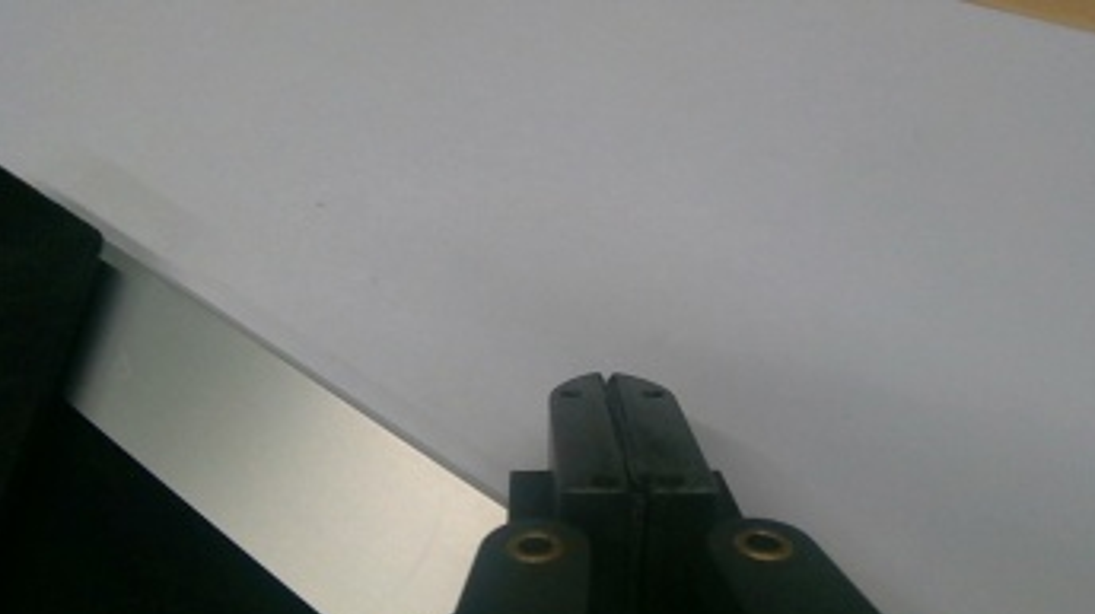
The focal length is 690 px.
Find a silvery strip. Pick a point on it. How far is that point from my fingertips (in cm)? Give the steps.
Where the fingertips would meet: pixel (601, 421), depth ≈ 11.2 cm
Silvery strip: pixel (288, 462), depth ≈ 12.4 cm
Ahead = object depth - fingertip depth = 12.4 - 11.2 = 1.2 cm
Right of the fingertips ≈ -5.5 cm
Down from the fingertips ≈ 0.8 cm
Straight-line distance = √(ahead² + right² + down²) = √(1.2² + (-5.5)² + 0.8²) = 5.7 cm
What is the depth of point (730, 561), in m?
0.067
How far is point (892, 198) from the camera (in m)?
0.148
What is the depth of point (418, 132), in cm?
16.9
